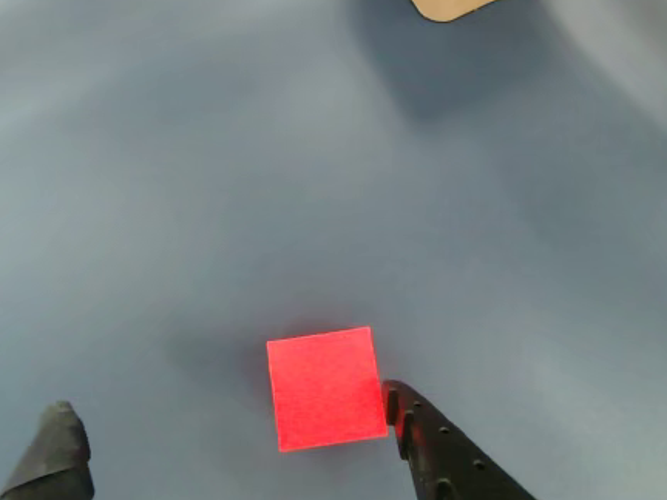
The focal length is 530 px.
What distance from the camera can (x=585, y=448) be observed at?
187 millimetres

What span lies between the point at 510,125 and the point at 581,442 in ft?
0.407

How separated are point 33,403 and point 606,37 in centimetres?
26.5

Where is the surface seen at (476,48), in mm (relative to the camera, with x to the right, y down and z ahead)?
(60, -84, 231)

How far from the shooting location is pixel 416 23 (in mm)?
236

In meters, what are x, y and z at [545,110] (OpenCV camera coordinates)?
(0.086, -0.056, 0.223)

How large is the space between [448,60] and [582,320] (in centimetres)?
11.8

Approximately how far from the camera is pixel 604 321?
0.655ft

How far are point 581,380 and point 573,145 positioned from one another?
0.303 ft

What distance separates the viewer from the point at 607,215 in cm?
21.1

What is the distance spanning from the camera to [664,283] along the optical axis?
7.98 inches

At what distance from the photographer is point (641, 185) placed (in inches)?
8.40

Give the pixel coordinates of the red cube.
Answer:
(325, 389)

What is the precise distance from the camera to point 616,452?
0.611 ft

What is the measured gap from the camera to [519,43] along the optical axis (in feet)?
0.757
